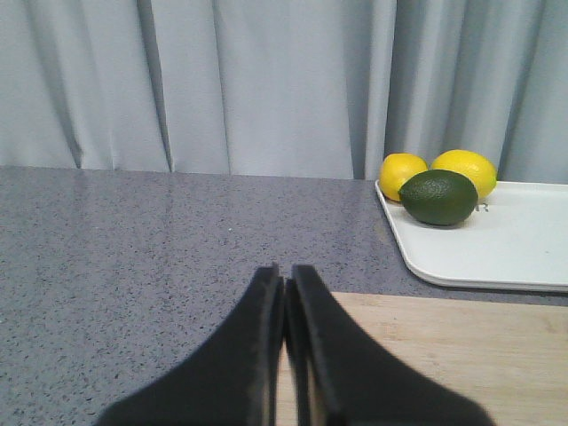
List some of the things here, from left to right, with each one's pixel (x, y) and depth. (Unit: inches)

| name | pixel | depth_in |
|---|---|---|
| white curtain | [323, 88] | 24.3 |
| yellow lemon | [396, 169] | 22.1 |
| dark green avocado | [435, 197] | 19.3 |
| yellow lemon | [473, 165] | 22.0 |
| light wooden board | [511, 359] | 11.9 |
| white tray | [517, 239] | 19.5 |

